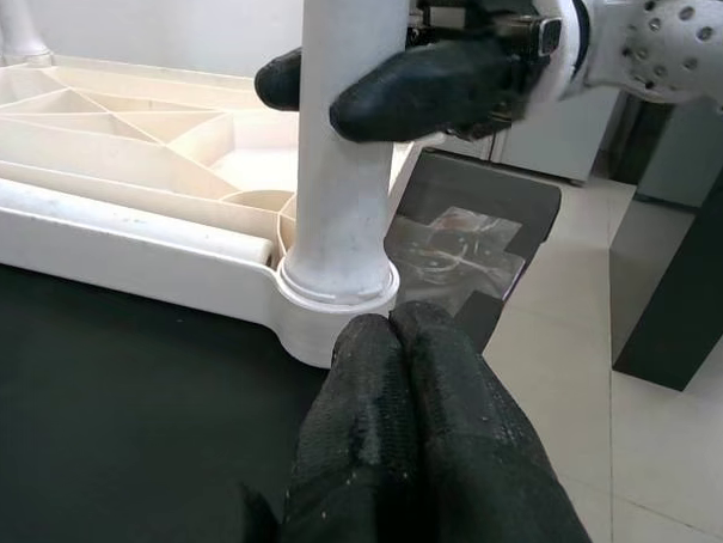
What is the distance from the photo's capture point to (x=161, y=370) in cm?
22.4

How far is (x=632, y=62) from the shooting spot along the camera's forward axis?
223 mm

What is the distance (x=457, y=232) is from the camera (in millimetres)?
388

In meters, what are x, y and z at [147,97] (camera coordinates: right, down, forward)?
(-0.207, -0.169, 0.472)

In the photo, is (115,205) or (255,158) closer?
(115,205)

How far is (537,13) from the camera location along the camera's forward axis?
194mm

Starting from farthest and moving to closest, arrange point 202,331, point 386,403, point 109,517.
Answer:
1. point 202,331
2. point 109,517
3. point 386,403

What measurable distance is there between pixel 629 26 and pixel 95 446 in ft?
0.94

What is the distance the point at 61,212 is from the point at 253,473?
0.583ft

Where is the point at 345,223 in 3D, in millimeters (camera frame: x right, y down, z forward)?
(-7, -21, 208)

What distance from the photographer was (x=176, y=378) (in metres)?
0.22

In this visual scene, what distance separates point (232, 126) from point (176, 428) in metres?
0.30

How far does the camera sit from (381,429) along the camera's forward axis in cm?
6.2

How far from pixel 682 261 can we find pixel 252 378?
1.12 metres

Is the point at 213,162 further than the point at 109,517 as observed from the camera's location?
Yes

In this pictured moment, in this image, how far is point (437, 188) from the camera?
1.506 feet

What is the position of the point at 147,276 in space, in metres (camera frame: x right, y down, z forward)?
(-0.111, 0.003, 0.252)

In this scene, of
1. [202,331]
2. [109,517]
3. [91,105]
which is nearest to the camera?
[109,517]

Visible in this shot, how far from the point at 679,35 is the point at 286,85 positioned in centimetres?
16.7

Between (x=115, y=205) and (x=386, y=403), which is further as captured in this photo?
(x=115, y=205)

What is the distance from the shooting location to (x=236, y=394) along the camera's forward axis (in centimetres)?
21.7

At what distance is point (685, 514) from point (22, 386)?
1144 millimetres

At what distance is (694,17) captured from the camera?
0.659 feet
